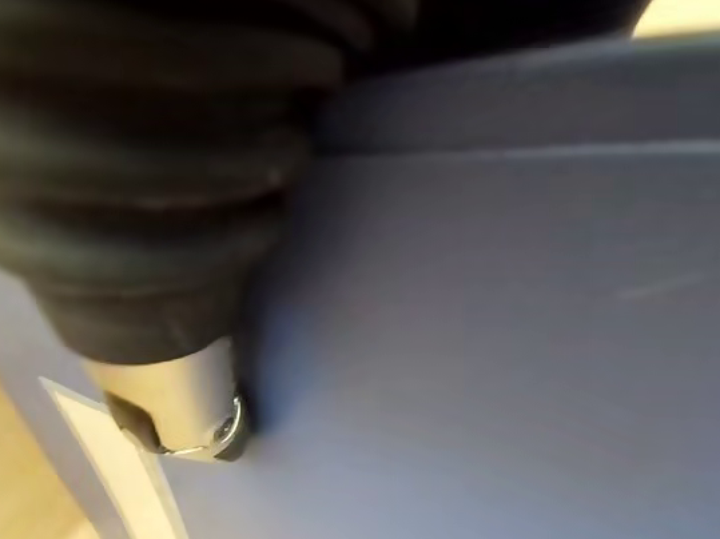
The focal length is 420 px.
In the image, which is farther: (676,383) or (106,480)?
(106,480)

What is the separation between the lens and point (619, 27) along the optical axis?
0.277 feet

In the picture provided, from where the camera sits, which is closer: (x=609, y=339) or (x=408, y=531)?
(x=609, y=339)

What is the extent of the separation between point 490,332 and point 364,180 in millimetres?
39

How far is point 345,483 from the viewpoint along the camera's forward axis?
11.9 cm

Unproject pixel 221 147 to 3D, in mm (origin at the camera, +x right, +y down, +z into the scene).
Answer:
(-20, -18, 63)

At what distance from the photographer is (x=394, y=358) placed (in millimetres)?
93

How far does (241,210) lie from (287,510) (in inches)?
4.68

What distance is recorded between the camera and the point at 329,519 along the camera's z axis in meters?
0.13

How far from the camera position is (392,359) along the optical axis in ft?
0.31

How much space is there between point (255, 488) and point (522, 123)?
150 millimetres

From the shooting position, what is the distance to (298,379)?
11.5 cm

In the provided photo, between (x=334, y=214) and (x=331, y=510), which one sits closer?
(x=334, y=214)

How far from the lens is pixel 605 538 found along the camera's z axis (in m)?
0.08

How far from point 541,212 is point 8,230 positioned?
3.34 inches

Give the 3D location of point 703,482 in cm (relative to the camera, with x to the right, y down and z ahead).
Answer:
(5.6, 3.5, 6.6)

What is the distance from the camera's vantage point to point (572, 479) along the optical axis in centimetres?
8.0

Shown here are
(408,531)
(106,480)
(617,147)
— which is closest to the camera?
(617,147)

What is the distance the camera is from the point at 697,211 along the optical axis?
0.05 m

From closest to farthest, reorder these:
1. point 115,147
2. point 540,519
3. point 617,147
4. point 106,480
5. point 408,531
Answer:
point 617,147, point 115,147, point 540,519, point 408,531, point 106,480

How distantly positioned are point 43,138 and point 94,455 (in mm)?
232

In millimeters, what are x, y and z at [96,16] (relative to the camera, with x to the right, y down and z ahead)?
(-26, -25, 44)

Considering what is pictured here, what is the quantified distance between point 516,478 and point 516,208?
6.0 centimetres
